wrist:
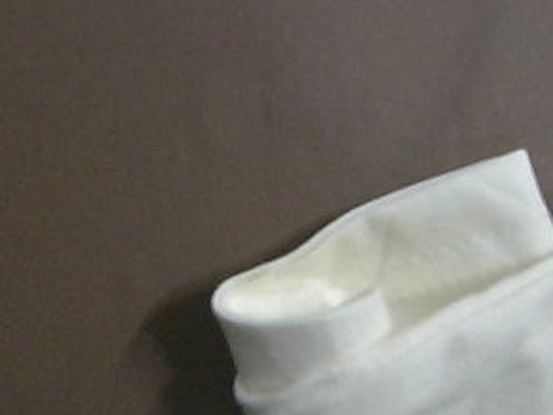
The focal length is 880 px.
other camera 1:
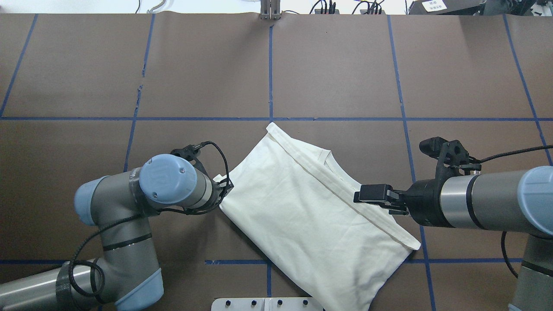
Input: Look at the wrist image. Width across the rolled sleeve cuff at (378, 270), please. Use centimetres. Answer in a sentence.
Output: For the rolled sleeve cuff at (378, 270), the width is 2.2 cm.
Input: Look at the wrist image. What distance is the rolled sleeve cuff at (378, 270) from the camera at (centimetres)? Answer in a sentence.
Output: The distance between the lens and the rolled sleeve cuff at (378, 270) is 15.9 cm.
